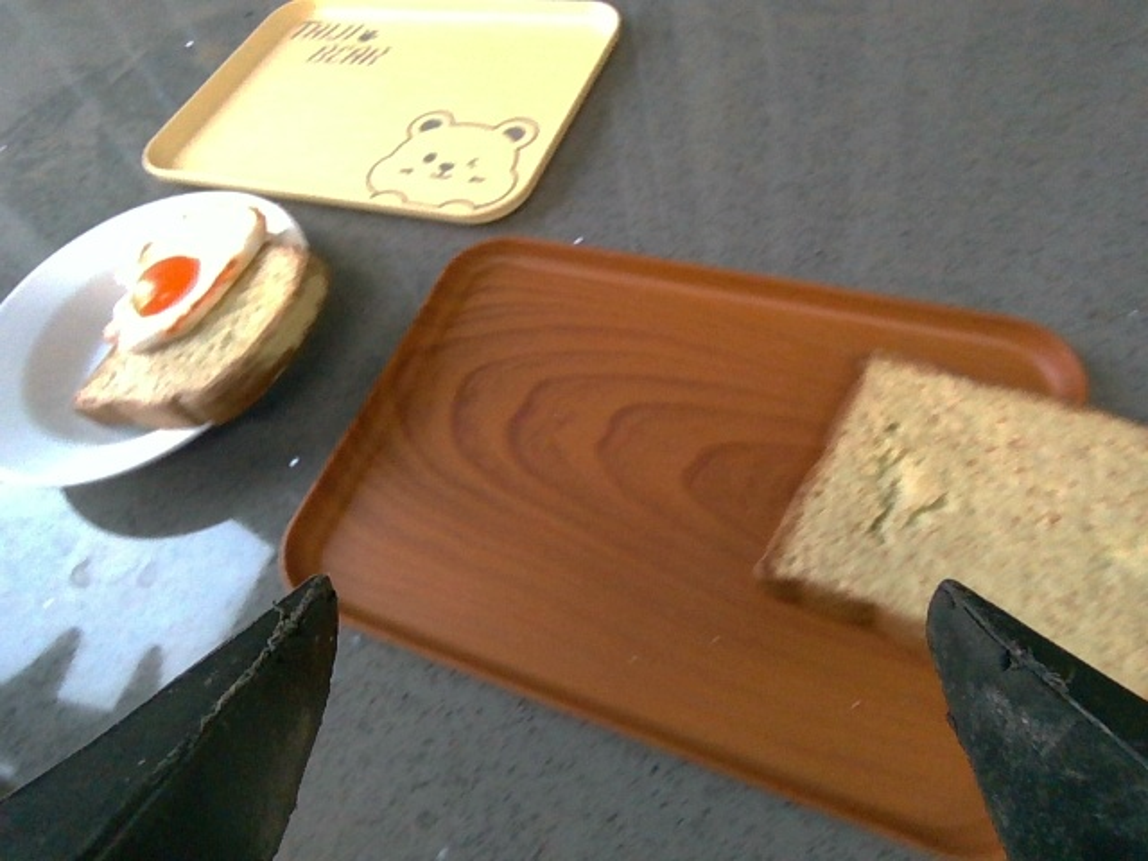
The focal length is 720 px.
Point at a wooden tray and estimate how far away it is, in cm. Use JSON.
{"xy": [544, 510], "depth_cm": 31.7}
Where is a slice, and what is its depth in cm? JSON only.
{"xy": [208, 375], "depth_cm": 32.2}
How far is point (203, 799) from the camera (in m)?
0.069
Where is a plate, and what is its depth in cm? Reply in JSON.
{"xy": [58, 313], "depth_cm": 41.3}
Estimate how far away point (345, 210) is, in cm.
45.5
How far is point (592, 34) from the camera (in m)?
0.504
